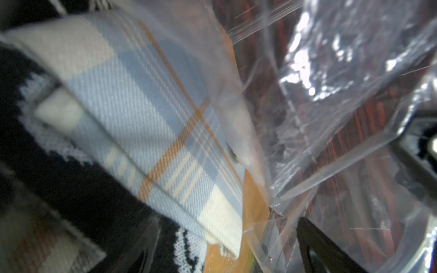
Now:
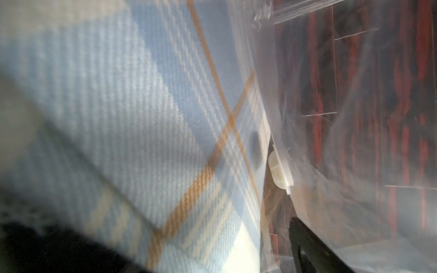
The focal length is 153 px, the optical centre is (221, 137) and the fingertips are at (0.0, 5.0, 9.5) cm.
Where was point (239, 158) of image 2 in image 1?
[209, 140]
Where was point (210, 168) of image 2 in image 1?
[180, 141]
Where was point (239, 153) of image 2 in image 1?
[209, 136]
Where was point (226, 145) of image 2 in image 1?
[195, 129]
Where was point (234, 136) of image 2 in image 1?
[202, 124]
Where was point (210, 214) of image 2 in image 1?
[184, 172]
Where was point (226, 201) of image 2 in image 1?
[197, 166]
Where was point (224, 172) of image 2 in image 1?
[193, 146]
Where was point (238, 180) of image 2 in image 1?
[209, 155]
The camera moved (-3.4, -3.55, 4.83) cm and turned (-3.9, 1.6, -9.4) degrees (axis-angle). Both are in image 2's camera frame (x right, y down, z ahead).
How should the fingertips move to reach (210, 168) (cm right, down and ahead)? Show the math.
In image 1: (180, 141)
Lens distortion: small
With the camera's turn undone = (180, 141) rotated by (3.9, -1.6, 9.4) degrees = (176, 123)
Parallax in y = 123 - 168 = -45 px
Pixels from centre = 123 - 137 = -14 px
Depth = (focal length × move down - pixels from centre × move ahead) / parallax = (153 × (-3.55) - (-14) × 4.83) / (-45) = (-543.15 - (-67.62)) / (-45) = -475.53 / (-45) = 10.6 cm
Right of the camera ≈ -0.8 cm
Down from the camera ≈ 2.0 cm
From the fingertips = (right, down, depth) - fingertips = (-0.8, 2.0, 10.6) - (0.0, 5.0, 9.5) = (-0.8, -3.0, 1.1) cm
Between the fingers? no
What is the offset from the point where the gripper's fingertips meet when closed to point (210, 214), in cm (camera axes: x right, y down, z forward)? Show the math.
In image 1: (184, 172)
Lens distortion: small
With the camera's turn undone = (184, 172) rotated by (3.9, -1.6, 9.4) degrees = (176, 155)
Parallax in y = 155 - 214 = -59 px
Pixels from centre = 155 - 137 = 18 px
Depth = (focal length × move down - pixels from centre × move ahead) / parallax = (153 × (-3.55) - 18 × 4.83) / (-59) = (-543.15 - 86.94) / (-59) = -630.09 / (-59) = 10.7 cm
Right of the camera ≈ -0.8 cm
Down from the camera ≈ 5.1 cm
From the fingertips = (right, down, depth) - fingertips = (-0.8, 5.1, 10.7) - (0.0, 5.0, 9.5) = (-0.8, 0.1, 1.2) cm
Between the fingers? maybe
